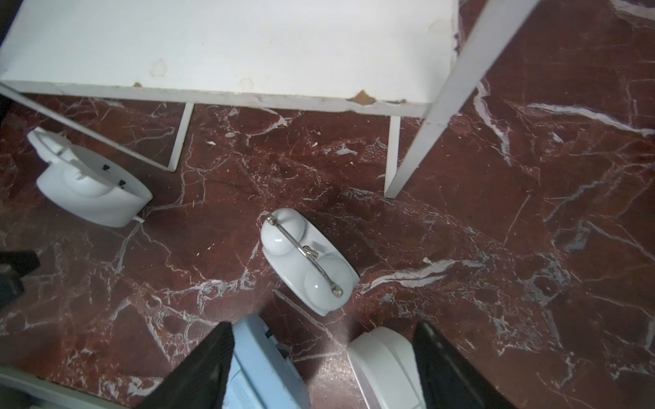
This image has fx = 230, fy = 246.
How much length does the glossy white twin-bell clock at (305, 260) have? Measure in inches. No need to be exact. Answer in JSON.
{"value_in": 3}
the glossy white twin-bell clock at (305, 260) broader than 4 inches
Answer in JSON.
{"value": false}
